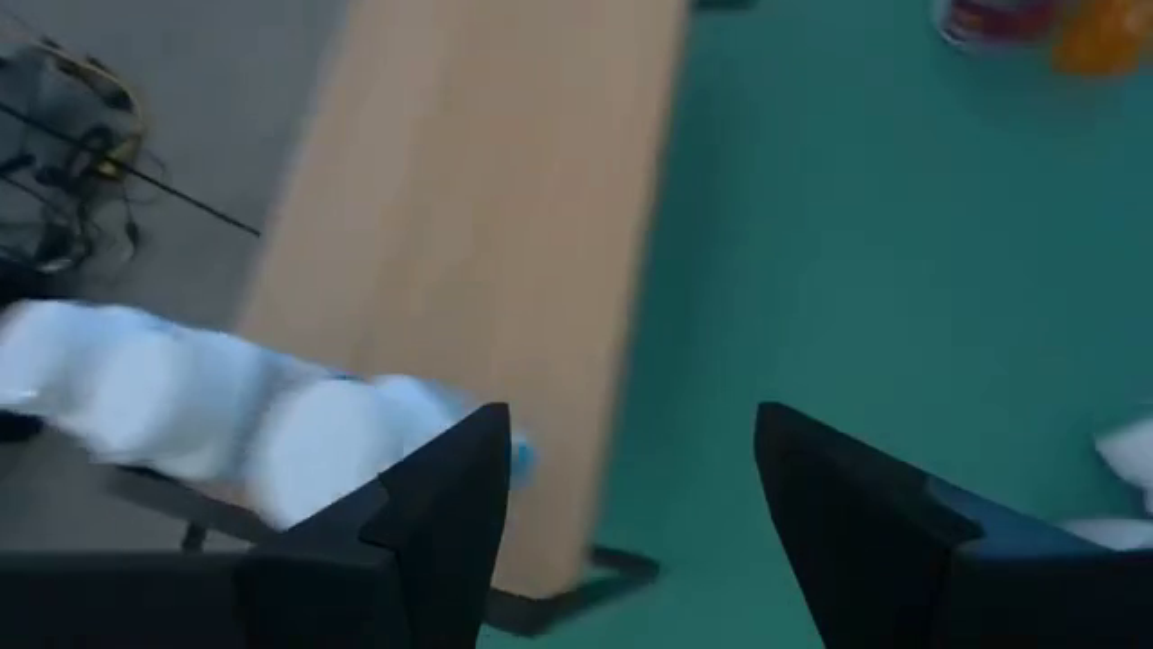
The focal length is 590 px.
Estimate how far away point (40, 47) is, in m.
2.490
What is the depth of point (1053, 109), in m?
0.326
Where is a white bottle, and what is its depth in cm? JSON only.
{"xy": [58, 334], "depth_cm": 19.5}
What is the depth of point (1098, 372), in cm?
28.8
